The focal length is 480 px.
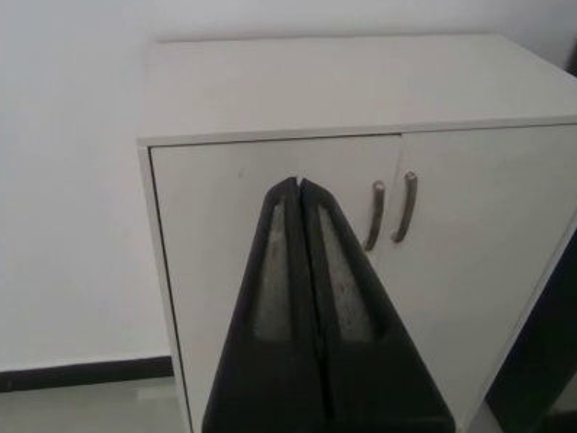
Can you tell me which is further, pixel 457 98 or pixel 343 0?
pixel 343 0

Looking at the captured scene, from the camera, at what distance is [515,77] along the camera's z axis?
0.551m

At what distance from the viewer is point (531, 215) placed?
1.819 feet

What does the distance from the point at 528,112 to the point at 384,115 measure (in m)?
0.145

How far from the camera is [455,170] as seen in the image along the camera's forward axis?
0.490 metres

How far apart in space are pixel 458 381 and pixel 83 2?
0.755m

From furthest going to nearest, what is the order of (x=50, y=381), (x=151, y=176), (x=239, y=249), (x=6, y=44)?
(x=50, y=381)
(x=6, y=44)
(x=239, y=249)
(x=151, y=176)

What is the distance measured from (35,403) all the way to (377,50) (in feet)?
3.082

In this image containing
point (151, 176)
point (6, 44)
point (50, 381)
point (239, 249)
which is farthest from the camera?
point (50, 381)

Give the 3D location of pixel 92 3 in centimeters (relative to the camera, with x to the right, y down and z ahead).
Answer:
(-24.4, -26.4, 57.8)

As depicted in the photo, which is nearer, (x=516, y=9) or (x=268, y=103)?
(x=268, y=103)

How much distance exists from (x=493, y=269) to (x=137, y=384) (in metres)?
0.764

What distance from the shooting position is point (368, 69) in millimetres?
543

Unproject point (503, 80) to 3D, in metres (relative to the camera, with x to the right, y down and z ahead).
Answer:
(0.236, -0.150, 0.540)

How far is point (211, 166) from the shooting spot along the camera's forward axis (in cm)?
42.0

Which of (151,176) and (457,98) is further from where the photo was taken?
(457,98)

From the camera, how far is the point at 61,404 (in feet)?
3.166

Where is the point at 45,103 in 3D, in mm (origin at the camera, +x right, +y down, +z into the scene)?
(-334, -155, 638)

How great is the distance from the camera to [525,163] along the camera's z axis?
0.504m

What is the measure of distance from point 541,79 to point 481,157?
0.148 metres

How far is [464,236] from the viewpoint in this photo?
0.552 m

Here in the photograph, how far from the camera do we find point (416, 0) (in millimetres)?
655

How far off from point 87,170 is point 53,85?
0.137 m
